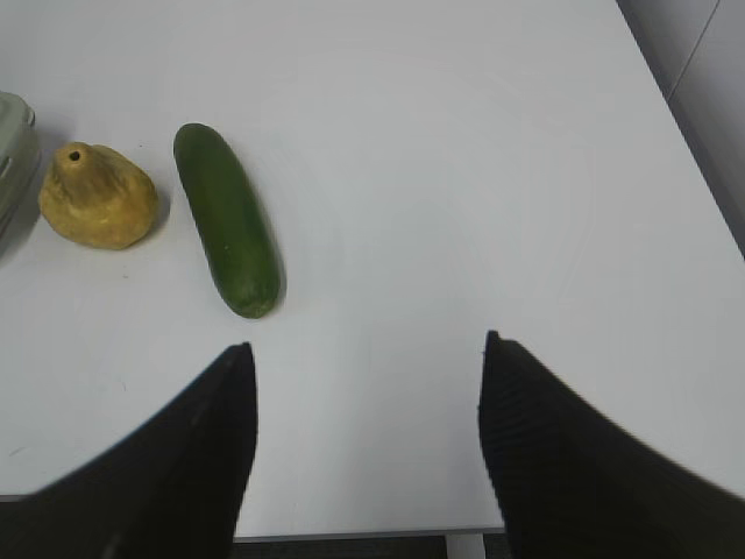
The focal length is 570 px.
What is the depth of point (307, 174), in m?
0.45
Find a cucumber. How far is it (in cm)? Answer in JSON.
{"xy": [227, 219], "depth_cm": 36.8}
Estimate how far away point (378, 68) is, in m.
0.52
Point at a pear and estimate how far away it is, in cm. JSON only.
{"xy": [98, 196], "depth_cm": 35.6}
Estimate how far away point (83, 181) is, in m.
0.34
